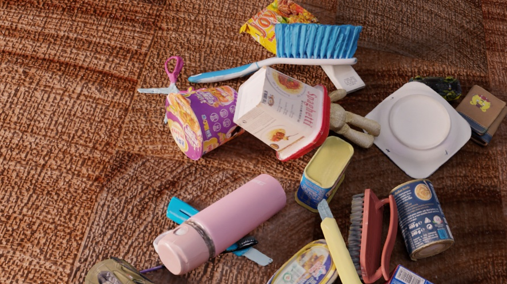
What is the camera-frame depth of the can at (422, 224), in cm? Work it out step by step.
Edges: (409, 180), (434, 255)
Real size across the line of sight ≈ 12.6 cm
Size in pixels = √((434 - 409)² + (255 - 180)²) = 79 px
Focal length ≈ 520 px
Distance = focal length · real size / size in pixels = 520 · 12.6 / 79 = 82.9 cm
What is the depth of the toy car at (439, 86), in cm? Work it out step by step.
Edges: (415, 76), (459, 98)
Real size across the line of sight ≈ 9.6 cm
Size in pixels = √((459 - 415)² + (98 - 76)²) = 49 px
Distance = focal length · real size / size in pixels = 520 · 9.6 / 49 = 101.9 cm
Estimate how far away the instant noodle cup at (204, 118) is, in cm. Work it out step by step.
Edges: (169, 129), (244, 130)
Real size across the line of sight ≈ 12.0 cm
Size in pixels = √((244 - 169)² + (130 - 129)²) = 75 px
Distance = focal length · real size / size in pixels = 520 · 12.0 / 75 = 83.2 cm
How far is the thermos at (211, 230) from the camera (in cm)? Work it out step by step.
Edges: (162, 262), (283, 189)
Real size across the line of sight ≈ 20.7 cm
Size in pixels = √((283 - 162)² + (262 - 189)²) = 141 px
Distance = focal length · real size / size in pixels = 520 · 20.7 / 141 = 76.3 cm
